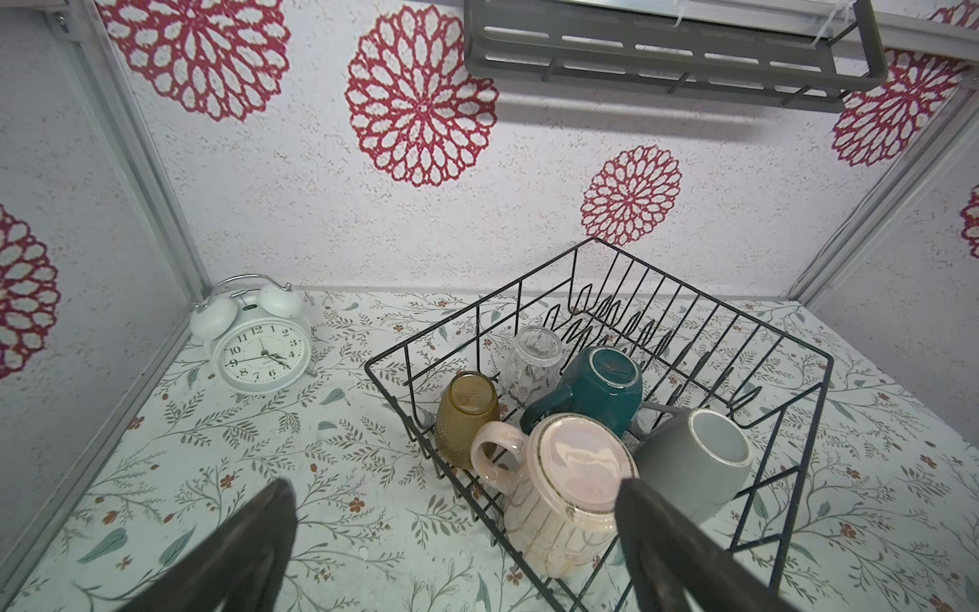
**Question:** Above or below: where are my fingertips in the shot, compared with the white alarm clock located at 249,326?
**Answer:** In the shot, the fingertips are below the white alarm clock located at 249,326.

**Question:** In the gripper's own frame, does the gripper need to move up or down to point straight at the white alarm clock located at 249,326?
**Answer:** The gripper should go down.

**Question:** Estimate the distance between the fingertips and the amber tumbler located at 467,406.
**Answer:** 238 mm away.

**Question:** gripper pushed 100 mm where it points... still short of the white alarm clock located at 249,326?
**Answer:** Yes.

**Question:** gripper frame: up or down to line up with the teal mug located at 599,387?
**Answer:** The gripper should go down.

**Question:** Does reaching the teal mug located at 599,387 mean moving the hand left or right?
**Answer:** That's right.

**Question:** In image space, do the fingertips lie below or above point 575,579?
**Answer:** In the camera image, the fingertips are above point 575,579.

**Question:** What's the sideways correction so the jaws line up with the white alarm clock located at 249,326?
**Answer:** Should be 228 mm left.

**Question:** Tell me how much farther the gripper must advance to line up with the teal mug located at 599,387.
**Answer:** About 187 mm along the axis.

